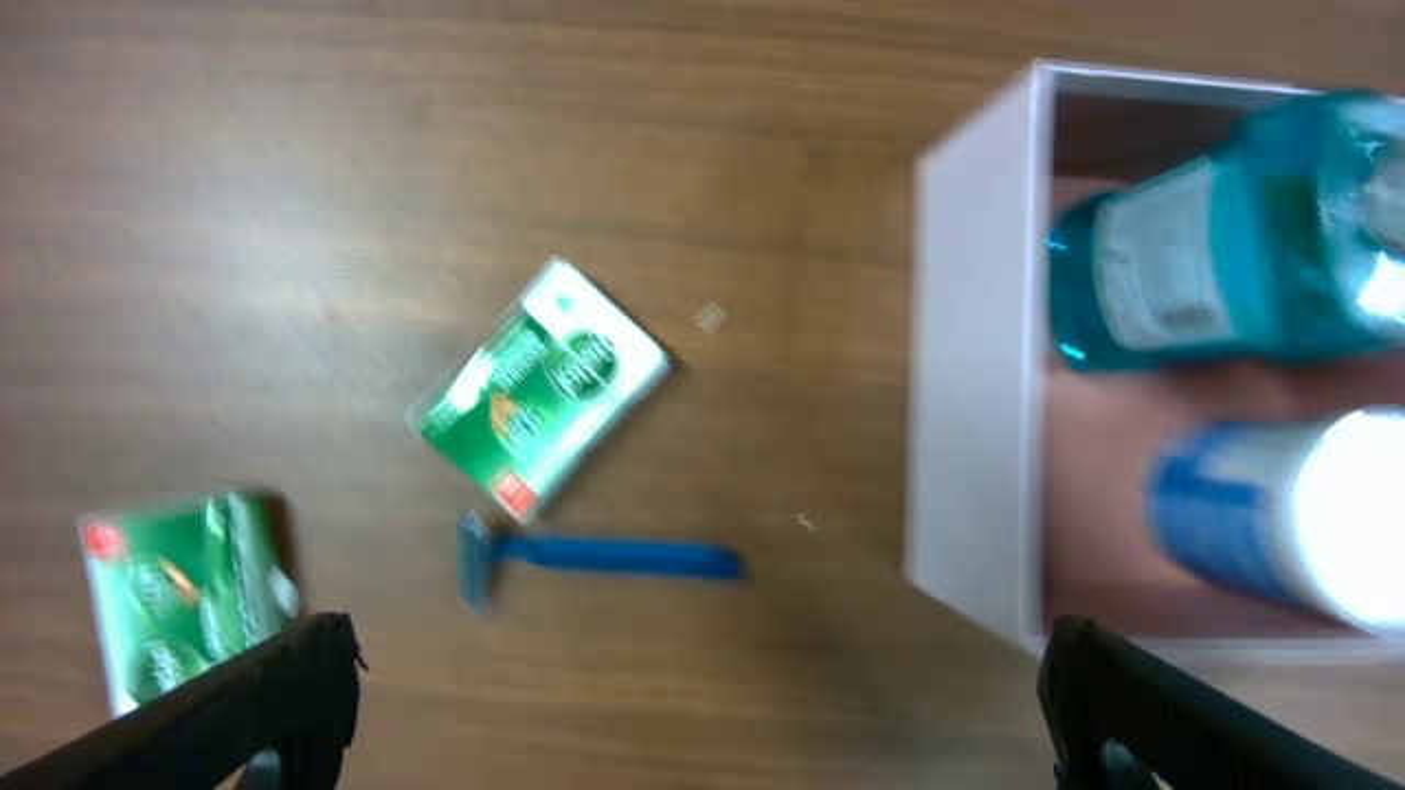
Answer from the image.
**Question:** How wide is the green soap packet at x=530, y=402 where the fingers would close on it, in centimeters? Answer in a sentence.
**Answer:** For the green soap packet at x=530, y=402, the width is 5.6 cm.

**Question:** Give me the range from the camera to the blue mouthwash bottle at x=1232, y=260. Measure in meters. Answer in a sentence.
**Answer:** From the lens, the blue mouthwash bottle at x=1232, y=260 is about 0.221 m away.

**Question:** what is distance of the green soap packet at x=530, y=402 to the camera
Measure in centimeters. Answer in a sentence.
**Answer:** The green soap packet at x=530, y=402 lies at roughly 27.2 cm from the camera.

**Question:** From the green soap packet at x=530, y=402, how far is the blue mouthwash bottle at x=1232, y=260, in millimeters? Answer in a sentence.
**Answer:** The distance separating the green soap packet at x=530, y=402 and the blue mouthwash bottle at x=1232, y=260 is roughly 241 mm.

